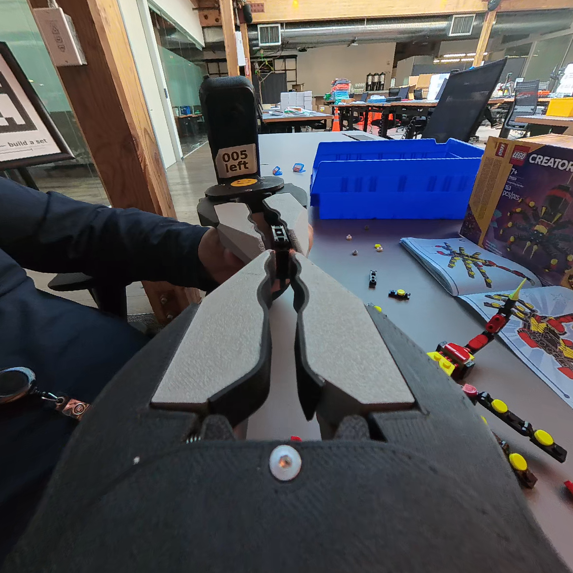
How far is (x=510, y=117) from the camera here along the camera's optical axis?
394.9 centimetres

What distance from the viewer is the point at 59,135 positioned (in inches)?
31.07

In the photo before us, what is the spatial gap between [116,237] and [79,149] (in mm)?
4126

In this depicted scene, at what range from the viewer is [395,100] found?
4194mm

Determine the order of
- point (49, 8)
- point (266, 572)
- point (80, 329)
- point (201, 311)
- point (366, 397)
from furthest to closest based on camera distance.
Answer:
1. point (49, 8)
2. point (80, 329)
3. point (201, 311)
4. point (366, 397)
5. point (266, 572)

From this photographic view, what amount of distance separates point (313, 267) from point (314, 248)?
0.293m

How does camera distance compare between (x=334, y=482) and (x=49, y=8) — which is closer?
(x=334, y=482)

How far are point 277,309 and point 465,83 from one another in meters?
1.788

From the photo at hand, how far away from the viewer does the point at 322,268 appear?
0.358m

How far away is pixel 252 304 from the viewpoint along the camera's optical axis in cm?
9.6

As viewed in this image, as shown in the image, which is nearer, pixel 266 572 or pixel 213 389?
pixel 266 572

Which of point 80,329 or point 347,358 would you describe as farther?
point 80,329

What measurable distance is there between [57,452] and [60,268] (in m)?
0.279

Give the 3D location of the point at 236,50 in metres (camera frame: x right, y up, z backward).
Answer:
(-0.813, 3.815, -4.215)

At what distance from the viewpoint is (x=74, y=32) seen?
0.721 metres

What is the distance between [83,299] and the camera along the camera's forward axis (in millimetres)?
1542

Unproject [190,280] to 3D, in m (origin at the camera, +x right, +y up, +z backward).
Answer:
(-0.131, 0.008, -0.364)

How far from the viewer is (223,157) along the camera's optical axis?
24.8 cm

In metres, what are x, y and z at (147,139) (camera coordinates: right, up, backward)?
(-0.517, 0.549, -0.976)

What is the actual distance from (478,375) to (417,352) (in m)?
0.189

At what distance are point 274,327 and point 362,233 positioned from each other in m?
0.256

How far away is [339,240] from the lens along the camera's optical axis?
16.60 inches

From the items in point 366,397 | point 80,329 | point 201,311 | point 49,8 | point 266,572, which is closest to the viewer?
point 266,572
